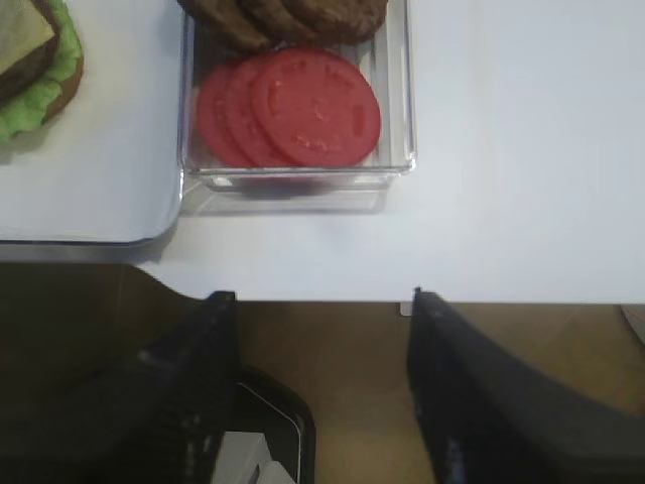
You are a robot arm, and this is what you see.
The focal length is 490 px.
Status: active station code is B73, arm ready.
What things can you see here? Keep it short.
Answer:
Tomato slices, brown patties, a clear container, part of a burger, a tray, a white table
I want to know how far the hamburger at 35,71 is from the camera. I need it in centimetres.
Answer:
30 centimetres.
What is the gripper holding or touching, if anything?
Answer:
Nothing
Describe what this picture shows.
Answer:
A gripper's two dark fingers are near the edge of a white table, which holds a clear container of tomato slices and brown patties beside a tray with a partly visible burger.
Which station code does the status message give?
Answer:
The active station code is B73.
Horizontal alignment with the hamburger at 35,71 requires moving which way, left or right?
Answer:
Left.
